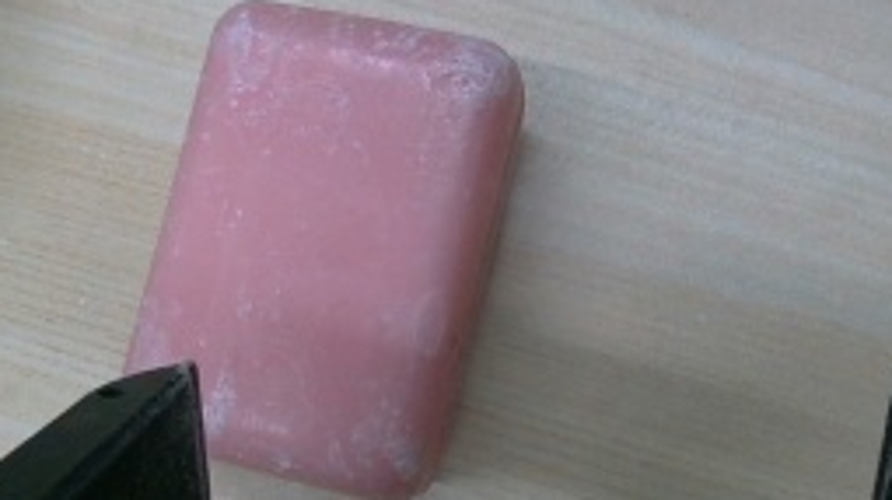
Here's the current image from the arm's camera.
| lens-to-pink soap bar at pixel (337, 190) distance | 12.1 cm |
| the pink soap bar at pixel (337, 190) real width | 5.3 cm |
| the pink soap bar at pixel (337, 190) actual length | 7.4 cm |
